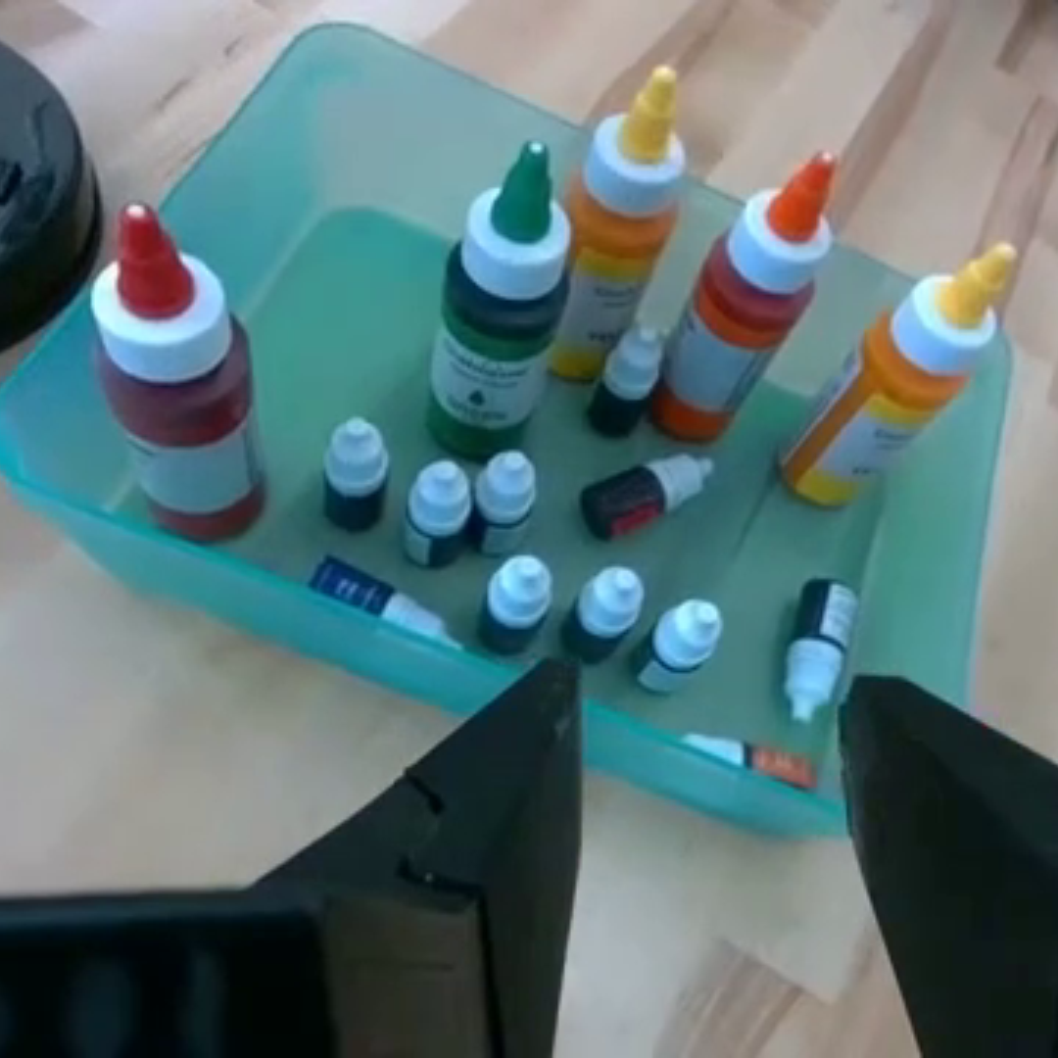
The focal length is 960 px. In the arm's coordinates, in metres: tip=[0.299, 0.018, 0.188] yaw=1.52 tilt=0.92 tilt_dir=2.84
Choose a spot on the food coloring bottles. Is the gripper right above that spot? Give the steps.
Food coloring bottles: pixel (627, 383)
Going straight down, the gripper lands at: (473, 934)
Offset right in the image ≈ 0.030 m
Offset up in the image ≈ 0.167 m
Image right, in the arm's axes = (cos(yaw), sin(yaw)) = (cos(1.52), sin(1.52)) = (0.051, 0.999)
Image up, in the arm's axes = (-sin(yaw), cos(yaw)) = (-0.999, 0.051)
Move = offset right · image right + offset up · image up = 0.030 · (0.051, 0.999) + 0.167 · (-0.999, 0.051) = (-0.165, 0.038) m
New position = tip + move = (0.299, 0.018) + (-0.165, 0.038) = (0.134, 0.056) m
Distance to move = √((-0.165)² + 0.038²) = 0.169 m
Lined up (within 0.02 m)? 0.169 ≥ 0.02, so no
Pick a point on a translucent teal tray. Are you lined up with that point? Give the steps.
Translucent teal tray: pixel (66, 474)
Going straight down, the gripper lands at: (473, 934)
Offset right in the image ≈ -0.121 m
Offset up in the image ≈ 0.099 m
Image right, in the arm's axes = (cos(yaw), sin(yaw)) = (cos(1.52), sin(1.52)) = (0.051, 0.999)
Image up, in the arm's axes = (-sin(yaw), cos(yaw)) = (-0.999, 0.051)
Move = offset right · image right + offset up · image up = -0.121 · (0.051, 0.999) + 0.099 · (-0.999, 0.051) = (-0.105, -0.116) m
New position = tip + move = (0.299, 0.018) + (-0.105, -0.116) = (0.194, -0.098) m
Distance to move = √((-0.105)² + (-0.116)²) = 0.156 m
Lined up (within 0.02 m)? 0.156 ≥ 0.02, so no
